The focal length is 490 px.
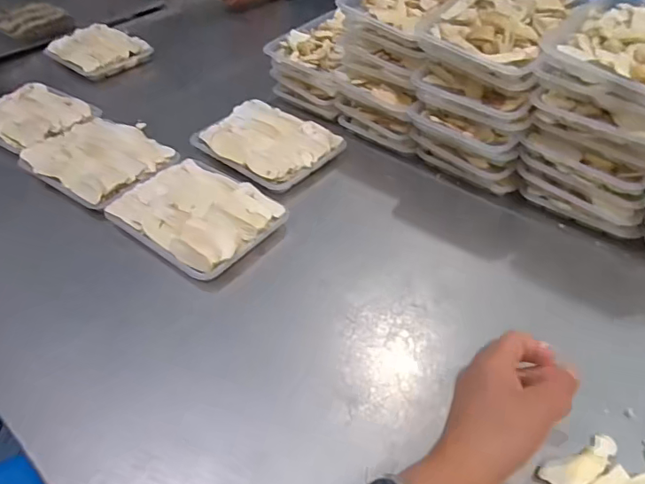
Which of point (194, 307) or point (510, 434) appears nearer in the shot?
point (510, 434)

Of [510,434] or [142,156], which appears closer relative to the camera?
[510,434]

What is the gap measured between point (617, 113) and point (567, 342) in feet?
0.734

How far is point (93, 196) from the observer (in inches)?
23.65

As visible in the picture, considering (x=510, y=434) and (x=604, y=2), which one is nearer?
(x=510, y=434)

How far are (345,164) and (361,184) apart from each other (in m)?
0.045

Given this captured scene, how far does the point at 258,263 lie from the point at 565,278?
0.321 meters

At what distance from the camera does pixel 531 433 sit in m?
0.317

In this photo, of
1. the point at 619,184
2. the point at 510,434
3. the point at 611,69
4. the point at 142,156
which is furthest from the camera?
the point at 142,156

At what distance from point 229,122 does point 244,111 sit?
0.037 m

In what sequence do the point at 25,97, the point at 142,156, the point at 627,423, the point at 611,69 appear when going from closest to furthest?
1. the point at 627,423
2. the point at 611,69
3. the point at 142,156
4. the point at 25,97

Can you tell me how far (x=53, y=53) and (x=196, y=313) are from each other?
2.448 ft

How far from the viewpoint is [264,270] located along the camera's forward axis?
536mm

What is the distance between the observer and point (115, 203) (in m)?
0.592

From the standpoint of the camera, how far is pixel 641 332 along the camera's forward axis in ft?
1.516

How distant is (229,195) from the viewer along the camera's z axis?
1.874 feet

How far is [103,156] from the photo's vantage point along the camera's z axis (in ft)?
2.137

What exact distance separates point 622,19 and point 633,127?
0.135 meters

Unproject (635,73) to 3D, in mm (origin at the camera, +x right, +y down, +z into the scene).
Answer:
(283, -153, 448)

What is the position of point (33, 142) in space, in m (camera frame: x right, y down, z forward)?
(-0.410, -0.141, 0.701)

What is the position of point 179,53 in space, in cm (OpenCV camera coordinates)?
(-27.9, -36.8, 96.6)

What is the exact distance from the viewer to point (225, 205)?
0.556 m

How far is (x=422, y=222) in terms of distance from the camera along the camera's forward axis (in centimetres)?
58.0
